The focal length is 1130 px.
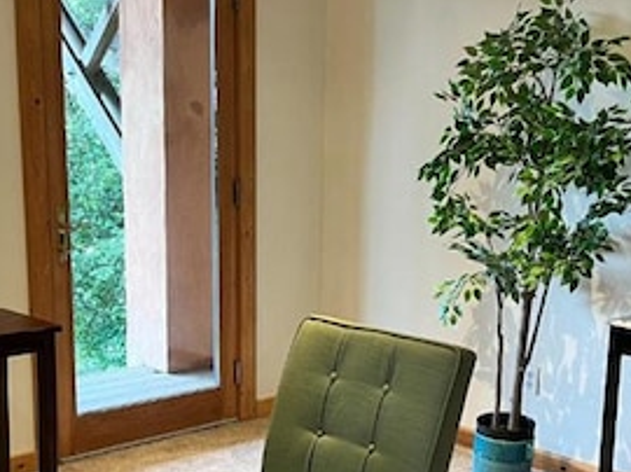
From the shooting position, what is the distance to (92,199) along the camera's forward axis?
4457 millimetres

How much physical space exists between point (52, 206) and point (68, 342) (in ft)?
1.78

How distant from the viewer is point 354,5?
198 inches

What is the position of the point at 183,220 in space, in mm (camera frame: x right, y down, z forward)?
(-556, -61, 4772)

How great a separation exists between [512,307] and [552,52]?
0.99 metres

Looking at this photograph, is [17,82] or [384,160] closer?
[17,82]

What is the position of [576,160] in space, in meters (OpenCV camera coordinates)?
(0.85, -0.24, 3.78)

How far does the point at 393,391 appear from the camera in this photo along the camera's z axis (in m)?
2.75

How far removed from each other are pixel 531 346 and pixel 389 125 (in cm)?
123

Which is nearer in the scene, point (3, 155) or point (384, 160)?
point (3, 155)

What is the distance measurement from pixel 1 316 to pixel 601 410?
2.17 meters

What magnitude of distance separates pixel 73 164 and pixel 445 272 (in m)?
1.57

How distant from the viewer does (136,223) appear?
4615 mm

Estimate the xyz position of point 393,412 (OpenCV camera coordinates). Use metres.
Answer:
(0.19, 0.43, 2.73)

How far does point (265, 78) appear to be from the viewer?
16.2 ft

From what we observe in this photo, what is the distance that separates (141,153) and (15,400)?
1121mm

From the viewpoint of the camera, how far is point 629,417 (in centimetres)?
417

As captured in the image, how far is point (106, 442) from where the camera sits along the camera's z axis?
4573 millimetres

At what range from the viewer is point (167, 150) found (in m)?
4.70

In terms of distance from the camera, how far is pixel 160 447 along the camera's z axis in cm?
464
